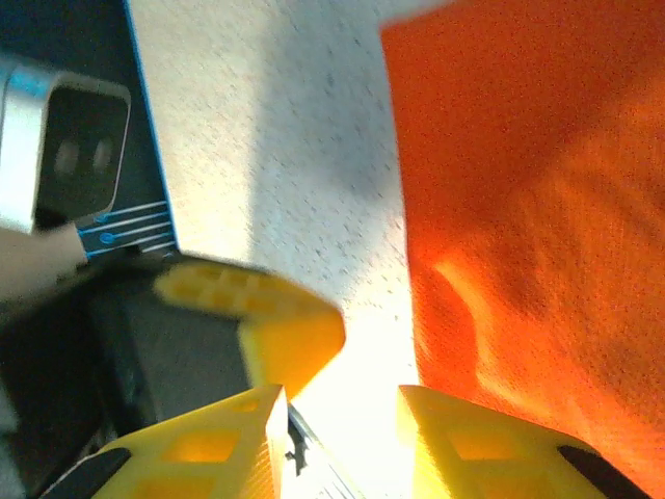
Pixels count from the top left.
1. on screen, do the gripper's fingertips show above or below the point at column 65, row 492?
Above.
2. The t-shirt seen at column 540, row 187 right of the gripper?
Yes.
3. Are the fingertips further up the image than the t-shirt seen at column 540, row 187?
No.
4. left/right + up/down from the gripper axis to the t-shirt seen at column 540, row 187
Right: 6.4 cm, up: 3.4 cm.
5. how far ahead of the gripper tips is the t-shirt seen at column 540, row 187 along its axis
5.6 cm.
